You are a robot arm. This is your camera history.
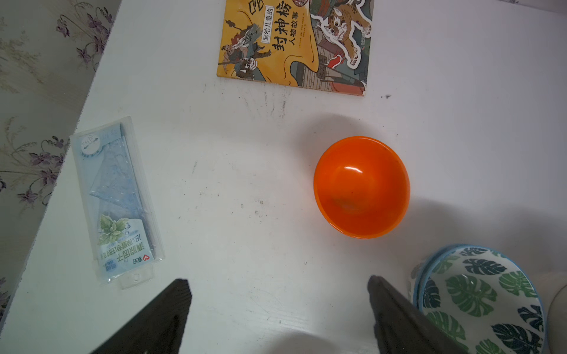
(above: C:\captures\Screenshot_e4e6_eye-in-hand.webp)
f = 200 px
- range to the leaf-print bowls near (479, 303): 23.8 centimeters
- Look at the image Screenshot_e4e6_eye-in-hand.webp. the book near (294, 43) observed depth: 30.9 centimeters
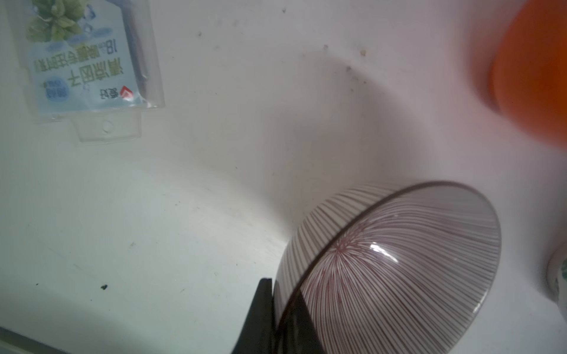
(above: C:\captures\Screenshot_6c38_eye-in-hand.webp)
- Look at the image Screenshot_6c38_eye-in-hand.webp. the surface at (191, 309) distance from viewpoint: 16.1 centimeters
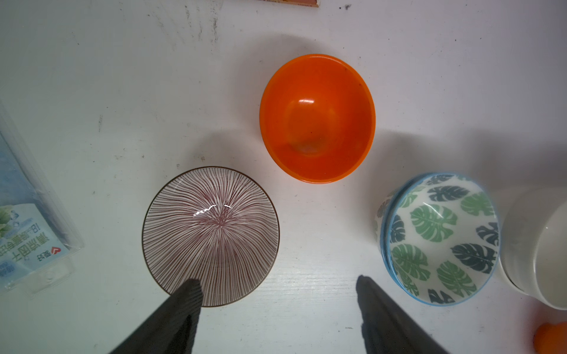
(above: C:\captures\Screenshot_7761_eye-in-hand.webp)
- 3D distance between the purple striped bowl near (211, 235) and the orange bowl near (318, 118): 17.1 centimeters
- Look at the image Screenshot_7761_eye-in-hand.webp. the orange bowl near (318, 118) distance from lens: 23.0 centimeters
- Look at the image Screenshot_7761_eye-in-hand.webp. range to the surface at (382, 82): 25.3 centimeters
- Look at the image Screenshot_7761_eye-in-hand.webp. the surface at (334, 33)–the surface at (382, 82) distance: 8.2 centimeters
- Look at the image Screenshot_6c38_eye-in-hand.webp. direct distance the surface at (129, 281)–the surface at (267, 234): 11.4 centimeters
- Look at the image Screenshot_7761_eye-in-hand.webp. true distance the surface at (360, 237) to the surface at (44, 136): 36.3 centimeters
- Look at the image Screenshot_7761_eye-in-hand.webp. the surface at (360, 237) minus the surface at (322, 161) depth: 3.7 centimeters
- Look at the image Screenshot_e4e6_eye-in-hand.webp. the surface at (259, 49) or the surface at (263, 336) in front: The surface at (263, 336)
